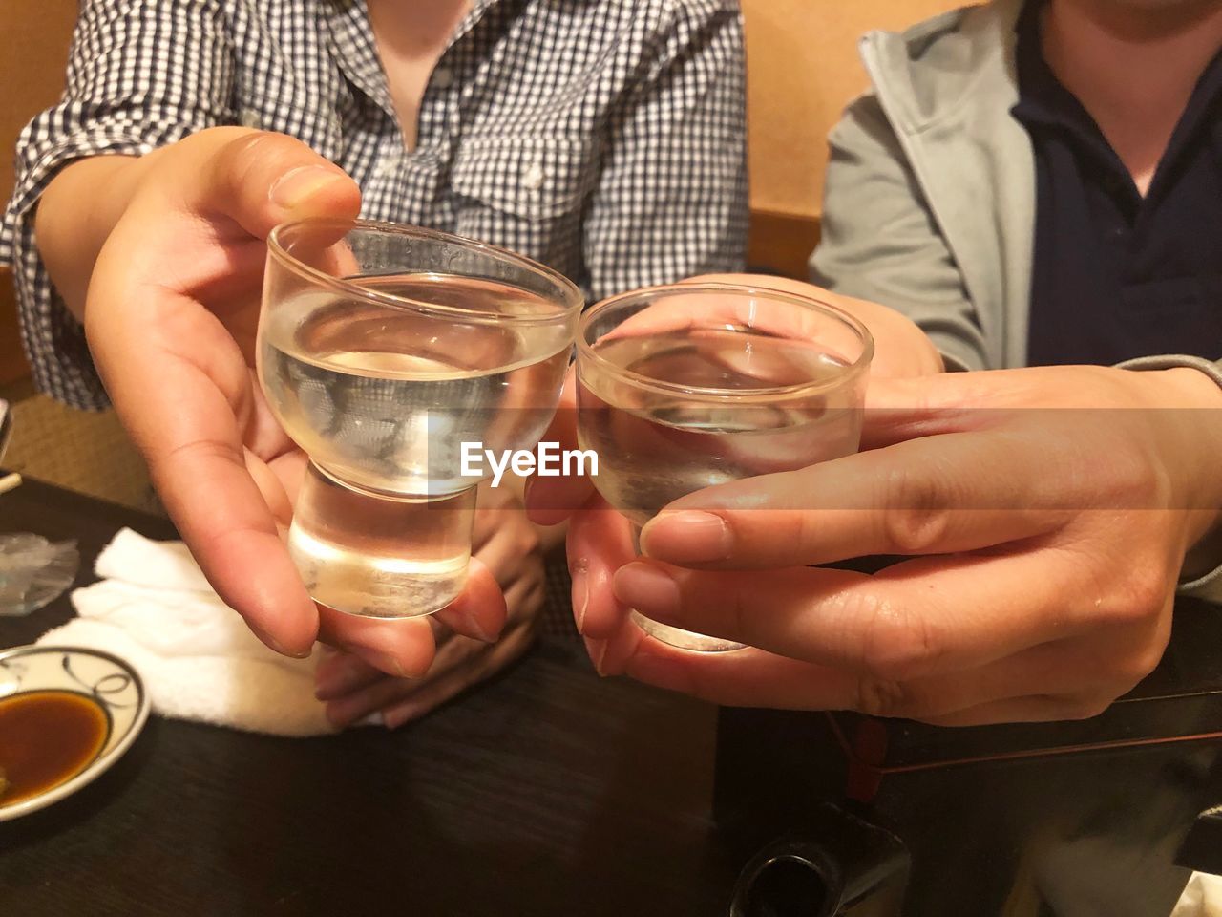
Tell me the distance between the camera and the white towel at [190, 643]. 32.9 cm
